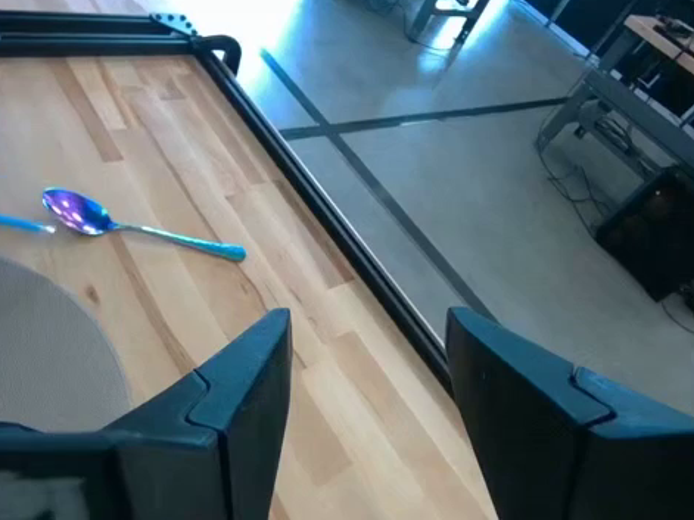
Q: To center the gripper on the spoon, go left or right?
A: left
Q: Ignoring left-right and up-down, how far ahead of the fingers along the approach axis is the spoon (centimeters)?
A: 35.1 cm
